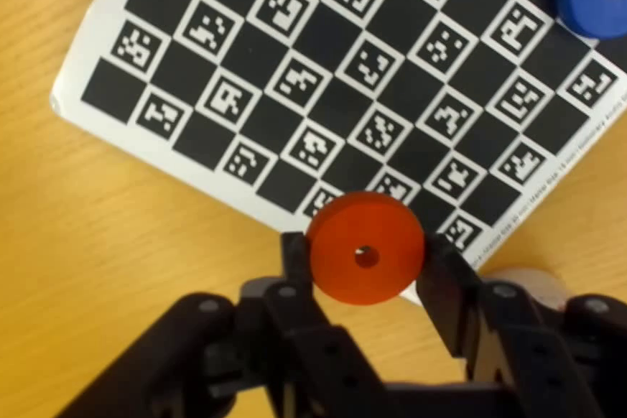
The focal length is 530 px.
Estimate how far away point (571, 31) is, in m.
0.200
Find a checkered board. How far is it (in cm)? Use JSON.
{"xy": [310, 67], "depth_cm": 20.4}
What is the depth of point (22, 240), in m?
0.256
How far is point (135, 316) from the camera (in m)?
0.270
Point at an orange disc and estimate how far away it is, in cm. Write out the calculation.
Location: (364, 233)
Edges: (360, 192), (373, 303)
Size in pixels = sqrt((373 - 360)**2 + (303 - 192)**2) = 112 px
Real size ~ 3.7 cm
Distance from the camera = focal length * real size / size in pixels = 530 * 3.7 / 112 = 17.5 cm
